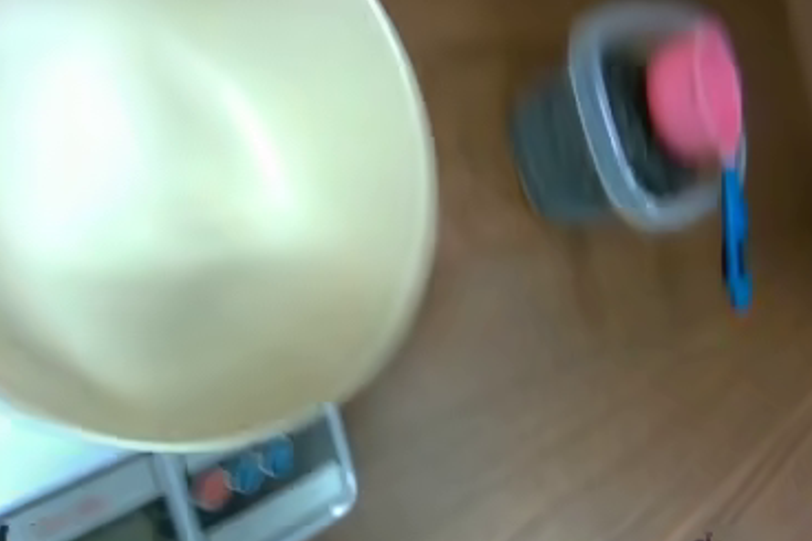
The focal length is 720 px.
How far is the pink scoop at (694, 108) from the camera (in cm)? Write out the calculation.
Real size ≈ 7.6 cm
Edge pixels: (689, 30), (698, 163)
Apparent size = √((698 - 689)² + (163 - 30)²) = 133 px
Distance from the camera = focal length · real size / apparent size = 720 · 7.6 / 133 = 41.1 cm
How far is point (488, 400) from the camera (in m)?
0.384
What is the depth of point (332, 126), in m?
0.240
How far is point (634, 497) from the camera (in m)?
0.457
